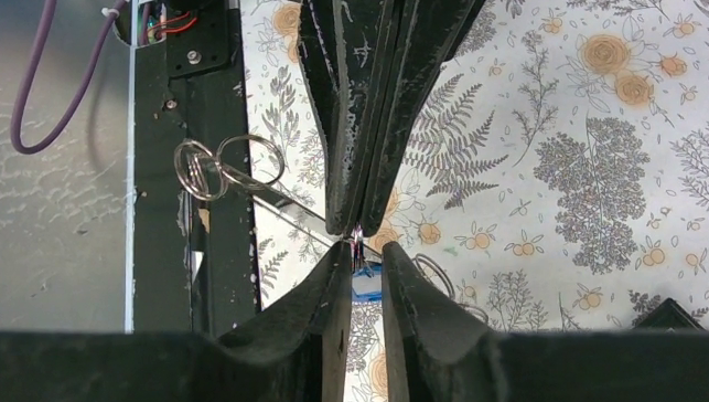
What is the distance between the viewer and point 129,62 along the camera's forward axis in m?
0.524

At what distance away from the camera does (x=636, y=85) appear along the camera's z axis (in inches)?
15.59

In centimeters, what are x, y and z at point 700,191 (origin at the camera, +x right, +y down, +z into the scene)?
(27.2, -0.7, 36.4)

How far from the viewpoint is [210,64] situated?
49.1 centimetres

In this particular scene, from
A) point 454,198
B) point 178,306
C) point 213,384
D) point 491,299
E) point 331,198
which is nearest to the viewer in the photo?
point 213,384

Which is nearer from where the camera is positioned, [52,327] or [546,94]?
[546,94]

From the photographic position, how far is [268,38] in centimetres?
49.3

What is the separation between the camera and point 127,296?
0.449 metres

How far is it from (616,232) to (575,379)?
39.1cm

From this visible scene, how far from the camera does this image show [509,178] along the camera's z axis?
1.313 feet

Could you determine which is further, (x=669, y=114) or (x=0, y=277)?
(x=0, y=277)

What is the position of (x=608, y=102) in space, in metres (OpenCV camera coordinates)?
(0.217, -0.084, 0.398)

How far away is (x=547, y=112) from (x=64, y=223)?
0.478 m

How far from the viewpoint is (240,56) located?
49.5 cm

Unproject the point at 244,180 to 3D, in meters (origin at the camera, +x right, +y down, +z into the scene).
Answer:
(-0.104, -0.020, 0.455)

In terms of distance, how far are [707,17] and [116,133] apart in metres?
0.571

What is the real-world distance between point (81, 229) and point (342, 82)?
0.445 meters

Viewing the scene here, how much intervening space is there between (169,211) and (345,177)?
372 mm

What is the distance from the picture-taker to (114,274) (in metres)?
0.459

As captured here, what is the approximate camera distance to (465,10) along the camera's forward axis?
0.122 metres

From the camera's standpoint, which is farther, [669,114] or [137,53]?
[137,53]

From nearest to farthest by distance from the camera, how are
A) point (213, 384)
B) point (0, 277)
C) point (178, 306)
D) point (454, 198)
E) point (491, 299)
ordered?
point (213, 384) → point (491, 299) → point (454, 198) → point (178, 306) → point (0, 277)

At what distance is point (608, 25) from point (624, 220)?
0.178 meters
